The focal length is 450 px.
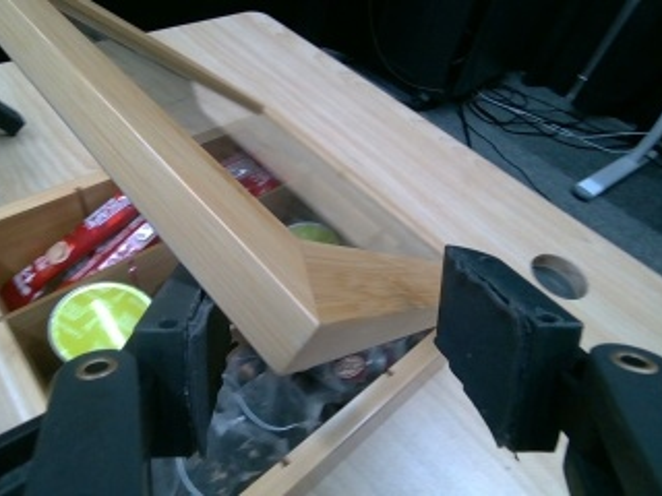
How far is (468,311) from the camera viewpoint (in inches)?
3.41

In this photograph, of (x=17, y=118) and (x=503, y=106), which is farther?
(x=503, y=106)

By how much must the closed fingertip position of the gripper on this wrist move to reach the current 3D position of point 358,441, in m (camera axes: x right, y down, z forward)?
(0.016, 0.110, 0.160)

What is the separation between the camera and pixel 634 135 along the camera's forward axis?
182.9 centimetres

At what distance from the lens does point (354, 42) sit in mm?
1700

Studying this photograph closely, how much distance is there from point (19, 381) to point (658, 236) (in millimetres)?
1790

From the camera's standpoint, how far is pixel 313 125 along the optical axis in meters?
0.494

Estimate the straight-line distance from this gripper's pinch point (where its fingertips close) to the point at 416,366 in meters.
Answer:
0.143

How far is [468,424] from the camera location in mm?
299

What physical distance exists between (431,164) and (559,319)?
42.7 centimetres

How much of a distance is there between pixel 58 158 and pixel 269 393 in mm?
311

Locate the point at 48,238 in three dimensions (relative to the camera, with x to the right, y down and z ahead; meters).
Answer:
(-0.184, -0.006, 0.279)

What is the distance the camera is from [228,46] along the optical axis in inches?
22.60

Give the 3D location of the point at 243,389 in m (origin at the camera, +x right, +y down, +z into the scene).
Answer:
(-0.046, 0.073, 0.229)

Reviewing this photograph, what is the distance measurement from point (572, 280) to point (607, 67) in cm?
179.7

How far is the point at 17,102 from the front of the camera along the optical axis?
43.0 cm

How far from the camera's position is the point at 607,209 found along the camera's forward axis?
1571 millimetres

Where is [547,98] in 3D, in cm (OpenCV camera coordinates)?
(93.2, -65.1, 201.4)

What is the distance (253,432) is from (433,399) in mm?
138

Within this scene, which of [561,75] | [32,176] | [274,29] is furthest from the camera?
[561,75]

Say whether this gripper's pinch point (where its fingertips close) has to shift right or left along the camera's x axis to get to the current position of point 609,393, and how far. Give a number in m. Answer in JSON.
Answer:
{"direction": "right", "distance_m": 0.036}

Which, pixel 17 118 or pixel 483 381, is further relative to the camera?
pixel 17 118

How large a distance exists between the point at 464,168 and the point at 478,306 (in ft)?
1.405

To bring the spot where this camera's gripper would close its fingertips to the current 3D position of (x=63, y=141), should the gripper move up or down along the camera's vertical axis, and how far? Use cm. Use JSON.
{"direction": "up", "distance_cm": 10.7}

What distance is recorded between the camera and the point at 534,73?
6.708ft

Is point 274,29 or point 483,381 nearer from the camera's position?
point 483,381

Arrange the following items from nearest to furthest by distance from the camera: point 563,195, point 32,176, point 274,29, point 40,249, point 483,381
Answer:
point 483,381
point 40,249
point 32,176
point 274,29
point 563,195
